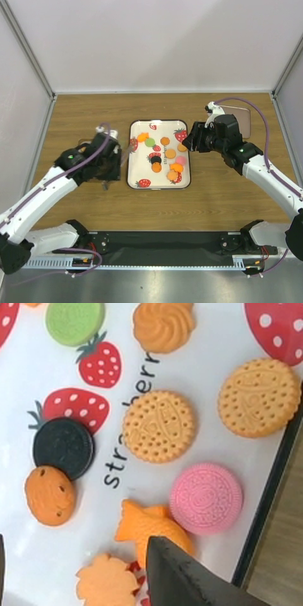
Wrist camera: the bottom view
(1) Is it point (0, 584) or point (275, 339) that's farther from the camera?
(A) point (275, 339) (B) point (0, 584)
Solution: A
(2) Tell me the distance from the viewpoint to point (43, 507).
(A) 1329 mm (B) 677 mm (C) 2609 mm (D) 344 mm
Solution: D
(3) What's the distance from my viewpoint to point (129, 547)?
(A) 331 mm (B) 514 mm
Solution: A
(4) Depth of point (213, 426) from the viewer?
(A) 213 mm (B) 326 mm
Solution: B
